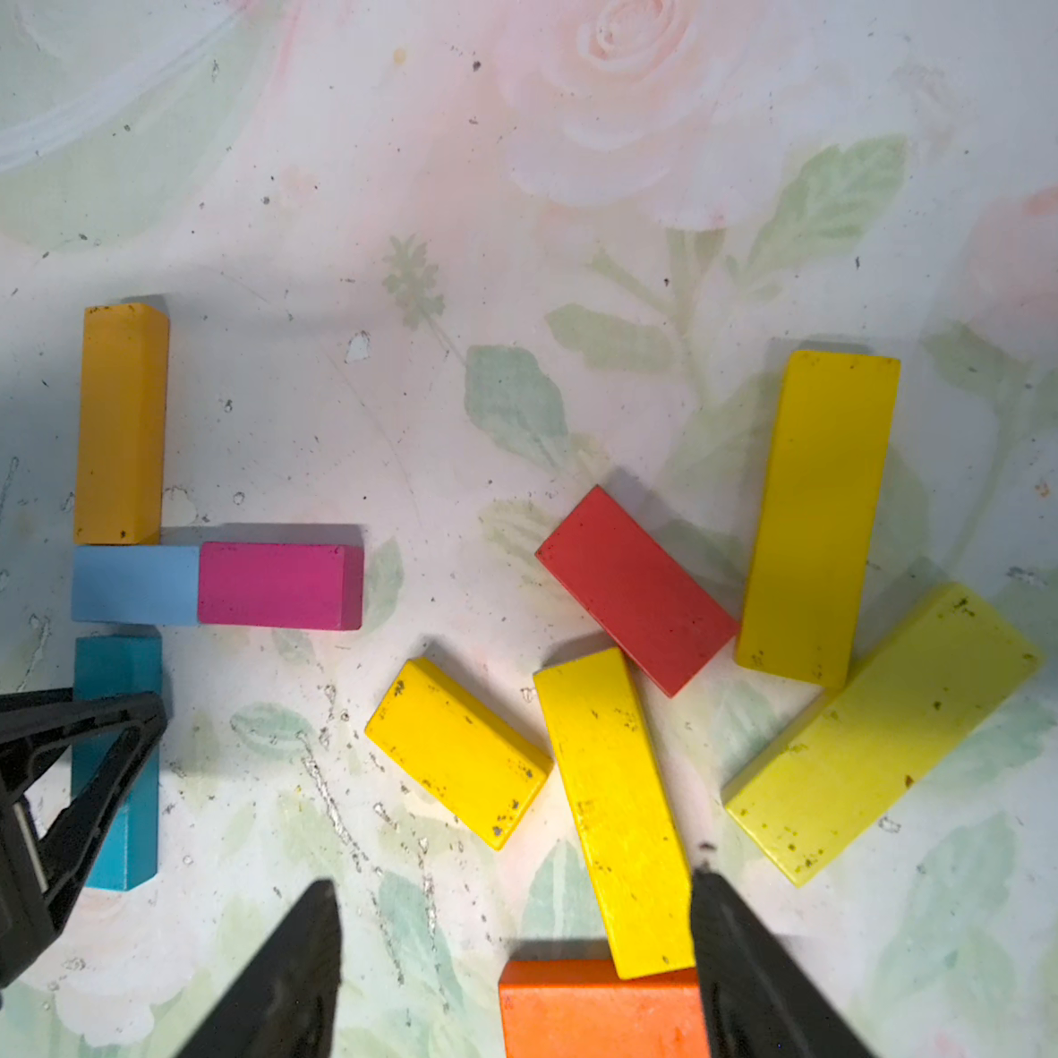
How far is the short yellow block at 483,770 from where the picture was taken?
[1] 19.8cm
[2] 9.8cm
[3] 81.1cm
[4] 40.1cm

1

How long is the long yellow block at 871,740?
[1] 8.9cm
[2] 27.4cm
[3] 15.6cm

1

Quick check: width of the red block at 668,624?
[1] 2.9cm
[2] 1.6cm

1

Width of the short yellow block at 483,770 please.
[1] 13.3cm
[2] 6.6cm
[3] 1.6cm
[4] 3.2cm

4

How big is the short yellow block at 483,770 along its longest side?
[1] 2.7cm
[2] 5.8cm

2

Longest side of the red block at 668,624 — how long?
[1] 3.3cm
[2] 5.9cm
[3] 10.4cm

2

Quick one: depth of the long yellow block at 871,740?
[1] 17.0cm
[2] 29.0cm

1

